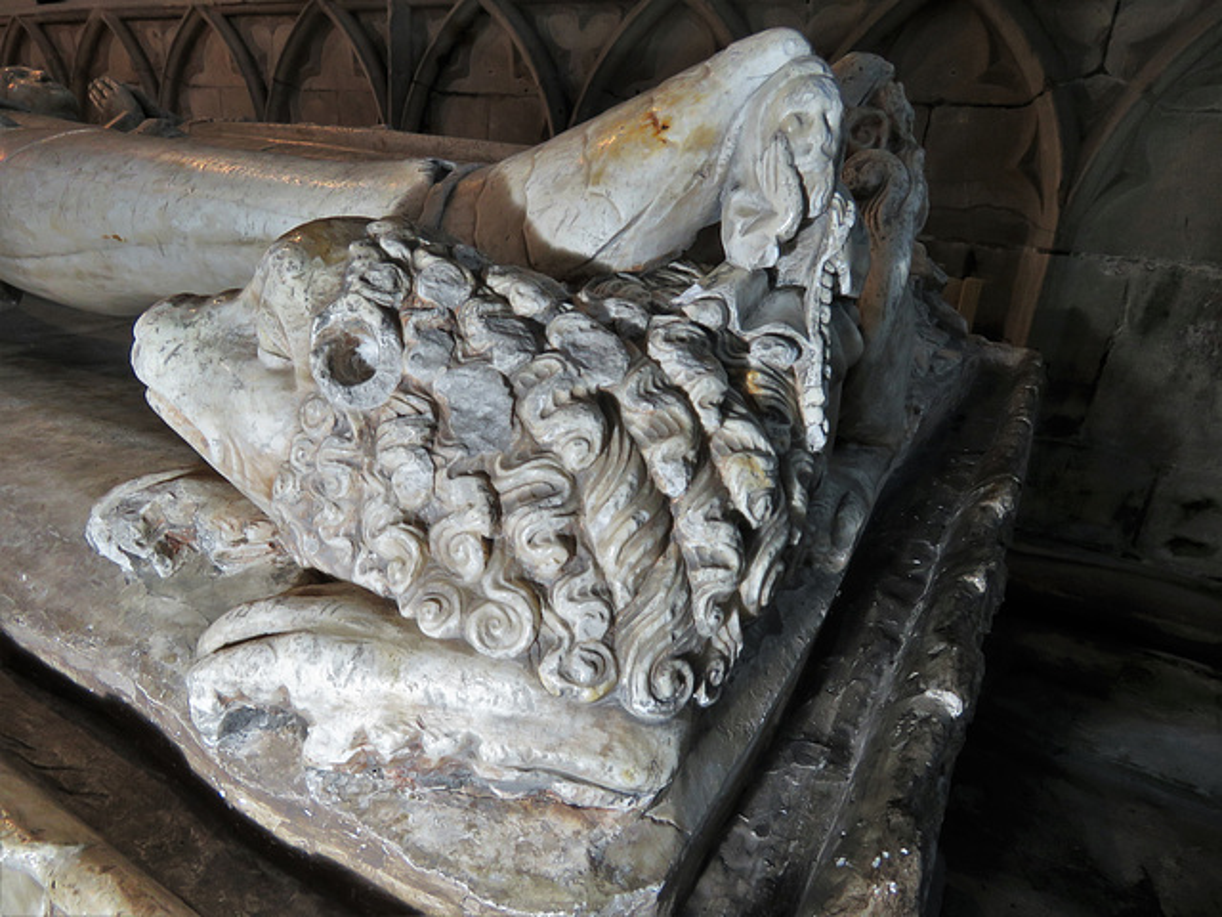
the stone lion sculpture est. width - 46.7 cm
